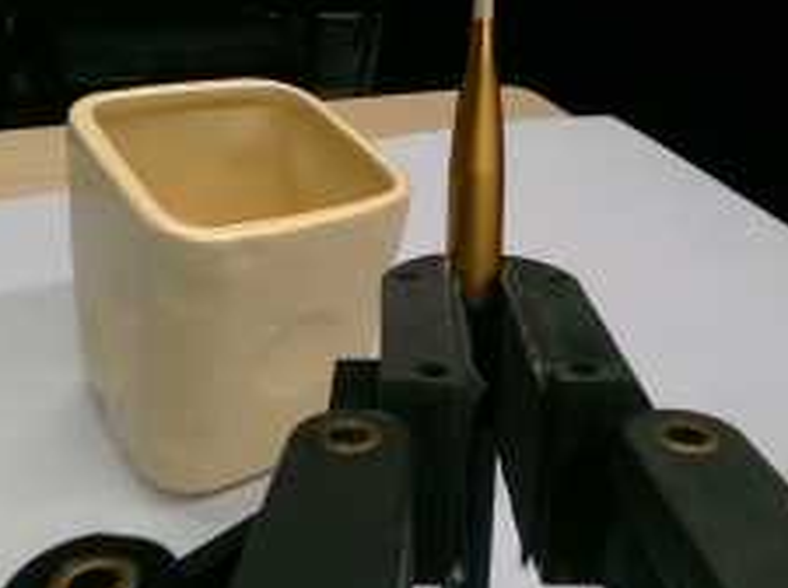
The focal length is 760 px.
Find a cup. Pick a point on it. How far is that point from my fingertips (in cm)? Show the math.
Where the fingertips would meet: at (457, 292), depth ~ 10.8 cm
Cup: at (236, 197), depth ~ 27.6 cm
Ahead = object depth - fingertip depth = 27.6 - 10.8 = 16.8 cm
Right of the fingertips ~ -7.3 cm
Down from the fingertips ~ -4.2 cm
Distance = sqrt(ahead**2 + right**2 + down**2) = sqrt(16.8**2 + (-7.3)**2 + (-4.2)**2) = 18.8 cm
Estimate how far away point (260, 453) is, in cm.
25.5
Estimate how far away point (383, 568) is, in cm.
5.6
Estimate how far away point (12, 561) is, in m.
0.226
